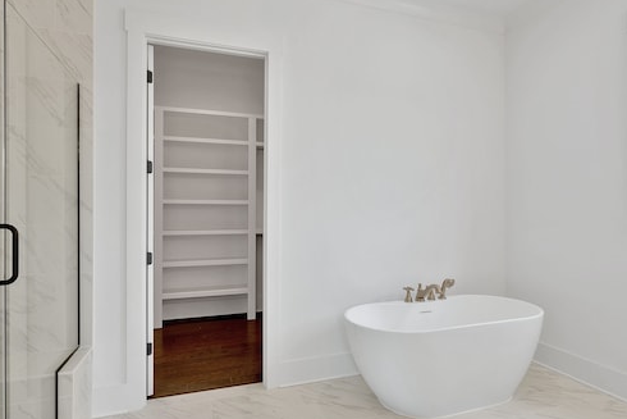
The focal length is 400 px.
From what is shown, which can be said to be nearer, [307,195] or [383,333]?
[383,333]

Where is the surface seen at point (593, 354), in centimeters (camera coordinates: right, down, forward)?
(182, 94, 251)

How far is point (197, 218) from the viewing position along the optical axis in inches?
164

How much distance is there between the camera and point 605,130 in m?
2.46

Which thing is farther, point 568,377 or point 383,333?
point 568,377

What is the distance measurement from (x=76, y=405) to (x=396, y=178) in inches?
92.4

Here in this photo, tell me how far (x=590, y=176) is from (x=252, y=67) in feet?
10.6

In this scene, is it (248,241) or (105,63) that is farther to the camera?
(248,241)

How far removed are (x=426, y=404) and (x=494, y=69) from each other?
2632 mm

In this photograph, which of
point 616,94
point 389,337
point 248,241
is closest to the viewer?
point 389,337

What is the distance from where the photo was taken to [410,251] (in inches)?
117

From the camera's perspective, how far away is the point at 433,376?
2.05 metres

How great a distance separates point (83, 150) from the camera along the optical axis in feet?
7.59

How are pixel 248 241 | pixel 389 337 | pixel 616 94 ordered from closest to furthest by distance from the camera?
pixel 389 337 < pixel 616 94 < pixel 248 241

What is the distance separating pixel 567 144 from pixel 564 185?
0.29 meters

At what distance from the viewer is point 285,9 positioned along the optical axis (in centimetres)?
270

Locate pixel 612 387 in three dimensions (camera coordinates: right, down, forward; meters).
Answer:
(1.85, 1.10, 2.37)

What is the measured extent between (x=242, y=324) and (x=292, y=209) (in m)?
1.85

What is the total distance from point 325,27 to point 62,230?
2.05 meters

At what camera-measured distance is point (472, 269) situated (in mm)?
3157

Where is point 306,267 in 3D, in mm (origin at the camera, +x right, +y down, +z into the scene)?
(-43, 390, 2714)

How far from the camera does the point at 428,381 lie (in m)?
2.06

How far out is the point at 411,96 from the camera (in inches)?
118
